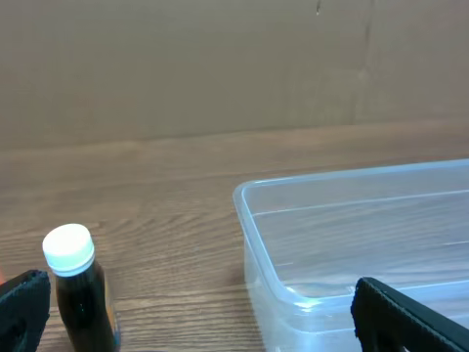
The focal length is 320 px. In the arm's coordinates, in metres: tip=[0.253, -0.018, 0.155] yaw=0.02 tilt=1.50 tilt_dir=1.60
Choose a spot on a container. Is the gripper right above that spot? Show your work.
Container: pixel (406, 224)
Spot straight below the gripper: below the picture
Offset right in the picture ≈ 0.214 m
Offset up in the picture ≈ 0.200 m
Picture right, in the arm's axes = (cos(yaw), sin(yaw)) = (cos(0.02), sin(0.02)) = (1.000, 0.020)
Picture up, in the arm's axes = (-sin(yaw), cos(yaw)) = (-0.020, 1.000)
Move = offset right · picture right + offset up · picture up = 0.214 · (1.000, 0.020) + 0.200 · (-0.020, 1.000) = (0.210, 0.204) m
Target = tip + move = (0.253, -0.018) + (0.210, 0.204) = (0.463, 0.186) m
Length of the move = √(0.210² + 0.204²) = 0.293 m
Lined up (within 0.02 m)? 0.293 ≥ 0.02, so no
